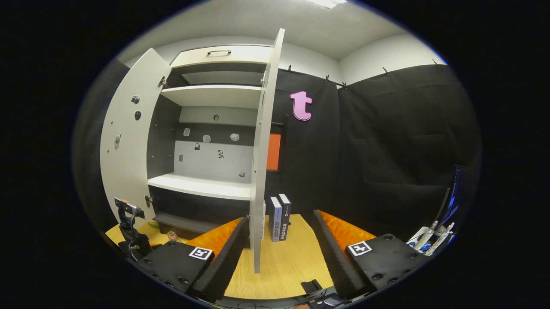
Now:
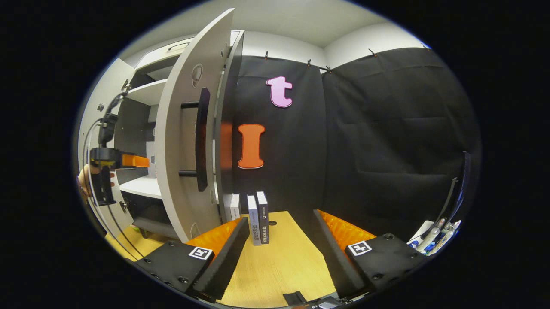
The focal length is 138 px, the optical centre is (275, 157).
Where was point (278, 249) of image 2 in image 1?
[294, 245]
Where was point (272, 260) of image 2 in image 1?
[289, 254]
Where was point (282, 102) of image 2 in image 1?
[303, 116]
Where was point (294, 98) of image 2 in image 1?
[313, 112]
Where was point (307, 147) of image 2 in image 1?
[322, 157]
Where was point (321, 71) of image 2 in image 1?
[337, 87]
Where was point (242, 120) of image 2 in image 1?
hidden
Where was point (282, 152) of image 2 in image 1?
[300, 160]
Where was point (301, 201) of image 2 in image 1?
[312, 206]
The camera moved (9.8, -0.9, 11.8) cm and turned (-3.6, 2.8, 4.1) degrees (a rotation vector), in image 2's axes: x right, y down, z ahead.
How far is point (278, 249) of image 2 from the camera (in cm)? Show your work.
In image 1: (294, 245)
Lens distortion: too large to triangulate
Depth ≈ 54.8 cm
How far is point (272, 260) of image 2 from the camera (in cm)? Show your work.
In image 1: (289, 254)
Lens distortion: too large to triangulate
Depth ≈ 46.4 cm
